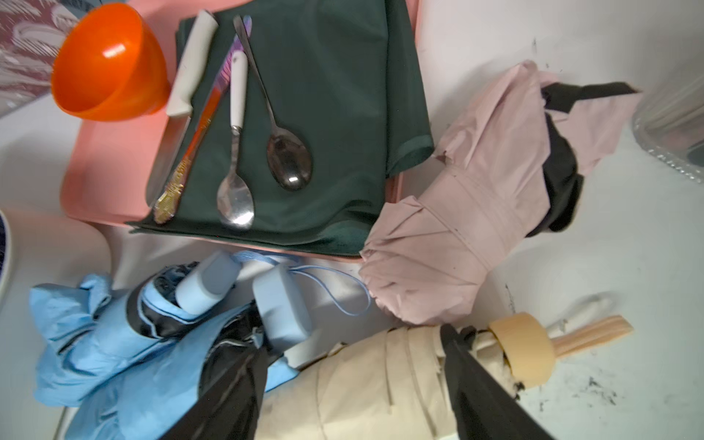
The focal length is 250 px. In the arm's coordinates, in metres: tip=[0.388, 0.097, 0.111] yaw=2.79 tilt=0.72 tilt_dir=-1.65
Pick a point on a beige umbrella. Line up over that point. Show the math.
Beige umbrella: at (362, 381)
Spot straight below the gripper: (376, 328)
Gap right in the picture: about -0.006 m
Gap up in the picture: about -0.022 m
Picture right, in the arm's axes = (cos(yaw), sin(yaw)) = (cos(2.79), sin(2.79)) = (-0.939, 0.344)
Picture up, in the arm's axes = (-sin(yaw), cos(yaw)) = (-0.344, -0.939)
Move = gap right * picture right + gap up * picture up = -0.006 * (-0.939, 0.344) + (-0.022) * (-0.344, -0.939) = (0.013, 0.019) m
Target = tip + move = (0.388, 0.097) + (0.013, 0.019) = (0.401, 0.116) m
Length of the move = sqrt(0.013^2 + 0.019^2) = 0.023 m
Lined up already (within 0.02 m)? 0.023 >= 0.02, so no
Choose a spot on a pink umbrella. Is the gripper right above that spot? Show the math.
Pink umbrella: at (457, 228)
Spot straight below the gripper: (376, 328)
Gap right in the picture: about 0.048 m
Gap up in the picture: about 0.055 m
Picture right, in the arm's axes = (cos(yaw), sin(yaw)) = (cos(2.79), sin(2.79)) = (-0.939, 0.344)
Picture up, in the arm's axes = (-sin(yaw), cos(yaw)) = (-0.344, -0.939)
Move = gap right * picture right + gap up * picture up = 0.048 * (-0.939, 0.344) + 0.055 * (-0.344, -0.939) = (-0.064, -0.035) m
Target = tip + move = (0.388, 0.097) + (-0.064, -0.035) = (0.324, 0.062) m
Length of the move = sqrt((-0.064)^2 + (-0.035)^2) = 0.073 m
Lined up (within 0.02 m)? 0.073 >= 0.02, so no
